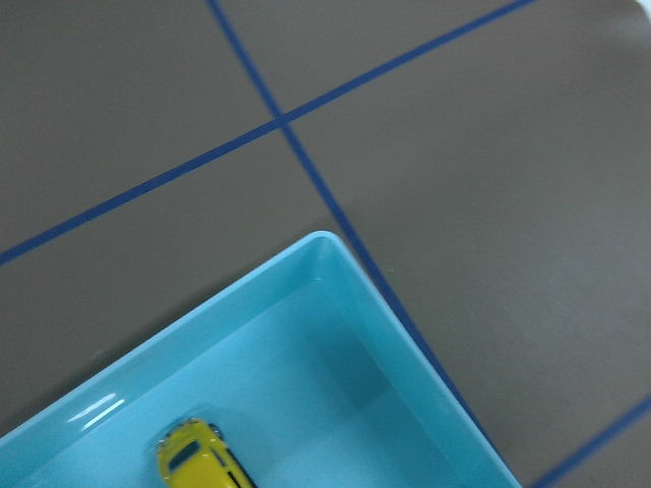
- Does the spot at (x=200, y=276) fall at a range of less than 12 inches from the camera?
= nope
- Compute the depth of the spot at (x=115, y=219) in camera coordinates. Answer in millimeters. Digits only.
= 412
